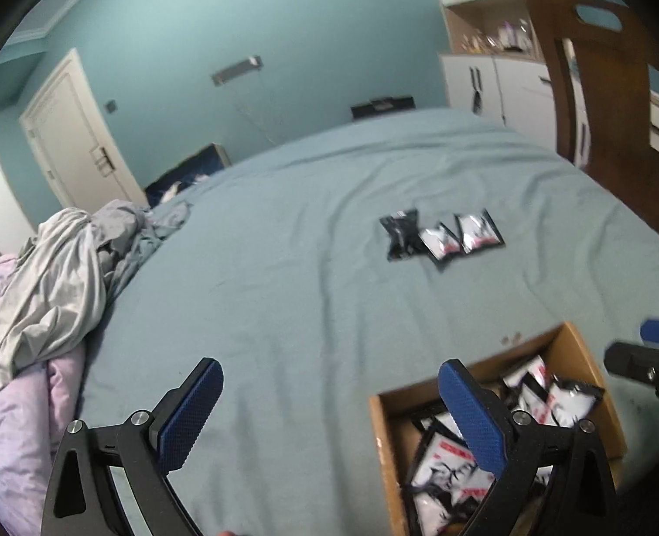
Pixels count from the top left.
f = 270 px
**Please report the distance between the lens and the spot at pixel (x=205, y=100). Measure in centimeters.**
144.4 cm.

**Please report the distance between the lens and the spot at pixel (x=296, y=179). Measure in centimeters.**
63.6 cm.

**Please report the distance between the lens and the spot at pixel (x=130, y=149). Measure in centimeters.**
154.0 cm.

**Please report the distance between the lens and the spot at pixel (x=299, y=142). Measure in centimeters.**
90.3 cm.

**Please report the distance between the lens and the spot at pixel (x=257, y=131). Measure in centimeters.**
164.4 cm.

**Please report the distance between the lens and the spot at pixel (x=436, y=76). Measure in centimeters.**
141.0 cm.

